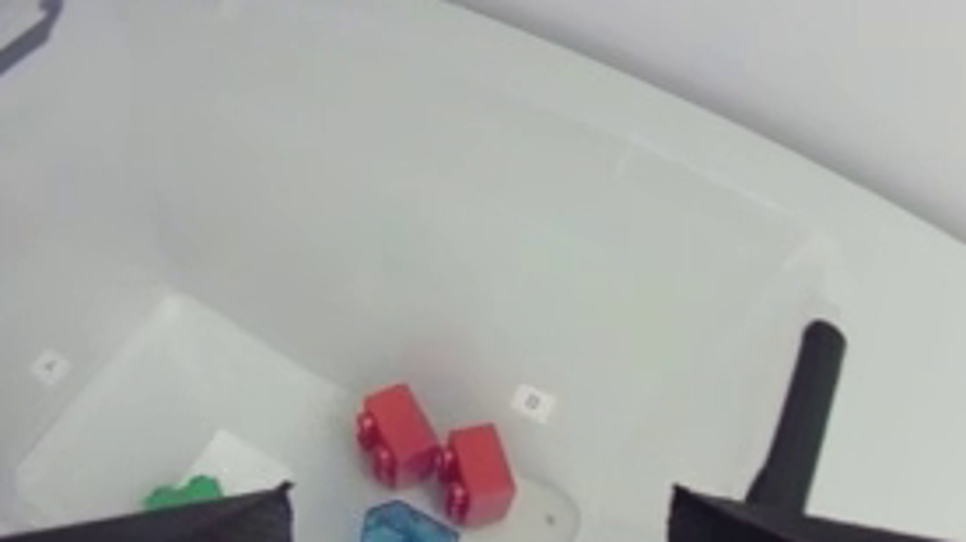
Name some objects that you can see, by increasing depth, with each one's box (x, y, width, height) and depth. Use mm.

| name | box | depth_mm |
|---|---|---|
| red block | [438, 423, 76, 102] | 307 |
| red block | [357, 385, 81, 101] | 312 |

